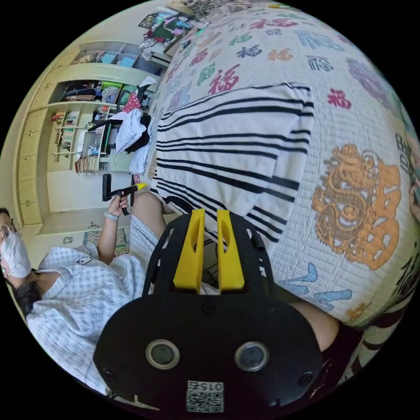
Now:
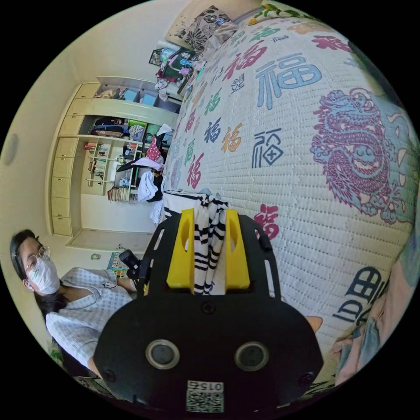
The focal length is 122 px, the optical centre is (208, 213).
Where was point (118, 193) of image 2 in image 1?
[86, 163]
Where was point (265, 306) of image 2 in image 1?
on the gripper
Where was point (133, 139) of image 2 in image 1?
[106, 101]
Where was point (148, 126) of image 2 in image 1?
[123, 87]
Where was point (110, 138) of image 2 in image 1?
[81, 102]
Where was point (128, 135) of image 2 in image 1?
[100, 98]
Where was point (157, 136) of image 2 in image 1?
[140, 88]
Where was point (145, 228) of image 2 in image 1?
hidden
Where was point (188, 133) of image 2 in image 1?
[198, 64]
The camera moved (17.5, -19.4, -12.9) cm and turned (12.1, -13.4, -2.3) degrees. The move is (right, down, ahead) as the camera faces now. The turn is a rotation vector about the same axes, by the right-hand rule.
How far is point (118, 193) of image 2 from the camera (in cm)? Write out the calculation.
Match in image 1: (86, 163)
Lens distortion: too large to triangulate
Depth by eye ≈ 226.2 cm
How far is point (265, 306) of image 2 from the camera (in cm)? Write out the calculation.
Match in image 1: it moves with the camera, so can't triangulate
Depth by eye ≈ 4.3 cm
